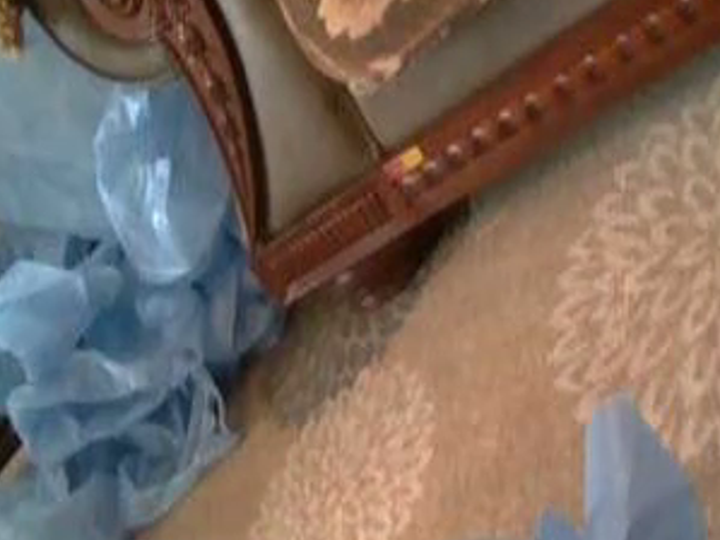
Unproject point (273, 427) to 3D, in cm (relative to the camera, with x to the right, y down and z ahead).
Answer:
(-12.9, 18.5, 125.6)

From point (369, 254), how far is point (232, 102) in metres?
0.226

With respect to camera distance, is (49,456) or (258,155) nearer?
(258,155)

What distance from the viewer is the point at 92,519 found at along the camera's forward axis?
1.332 meters

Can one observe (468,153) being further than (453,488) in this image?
Yes

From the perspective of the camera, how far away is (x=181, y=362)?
1332 millimetres

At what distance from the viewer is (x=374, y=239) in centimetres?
111.3

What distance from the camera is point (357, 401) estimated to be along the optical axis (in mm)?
1129

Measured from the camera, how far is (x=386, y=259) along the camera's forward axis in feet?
3.927

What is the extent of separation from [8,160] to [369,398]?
805 mm

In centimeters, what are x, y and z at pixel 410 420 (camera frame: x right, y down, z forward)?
(6.6, 14.5, 100.9)

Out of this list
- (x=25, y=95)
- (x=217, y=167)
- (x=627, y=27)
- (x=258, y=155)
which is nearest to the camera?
(x=627, y=27)

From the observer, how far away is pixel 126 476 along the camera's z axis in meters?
1.368

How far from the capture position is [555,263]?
969 millimetres

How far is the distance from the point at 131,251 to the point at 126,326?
0.094 meters

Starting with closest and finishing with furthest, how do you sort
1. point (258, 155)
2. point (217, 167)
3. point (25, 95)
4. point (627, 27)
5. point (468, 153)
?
point (627, 27)
point (468, 153)
point (258, 155)
point (217, 167)
point (25, 95)

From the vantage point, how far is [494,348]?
0.968 metres

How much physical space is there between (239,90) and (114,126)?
0.347 metres

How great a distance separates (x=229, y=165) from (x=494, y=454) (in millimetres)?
493

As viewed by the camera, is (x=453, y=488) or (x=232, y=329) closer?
(x=453, y=488)

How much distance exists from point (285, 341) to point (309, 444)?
0.265m

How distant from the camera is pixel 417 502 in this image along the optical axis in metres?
0.909

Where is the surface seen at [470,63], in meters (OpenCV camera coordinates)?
(0.135, -0.183, 0.959)
